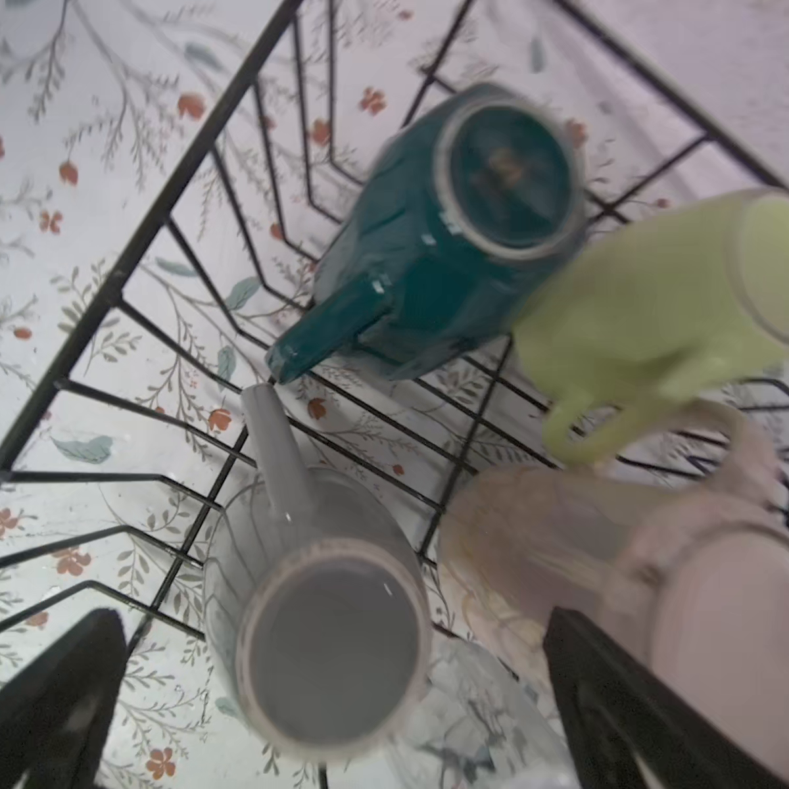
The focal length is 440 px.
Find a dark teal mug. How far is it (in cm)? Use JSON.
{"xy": [462, 225], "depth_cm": 12.3}
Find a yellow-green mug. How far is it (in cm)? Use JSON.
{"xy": [699, 294], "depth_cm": 16.1}
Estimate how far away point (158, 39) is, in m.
0.25
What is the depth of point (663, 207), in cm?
31.7
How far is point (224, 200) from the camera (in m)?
0.25
